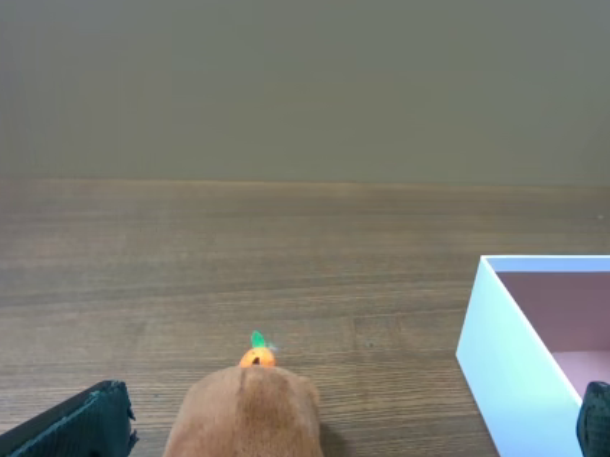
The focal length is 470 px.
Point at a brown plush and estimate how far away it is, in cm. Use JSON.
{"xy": [242, 453], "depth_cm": 18.1}
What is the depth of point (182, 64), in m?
0.537
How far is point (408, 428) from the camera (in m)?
0.299
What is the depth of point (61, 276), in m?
0.405
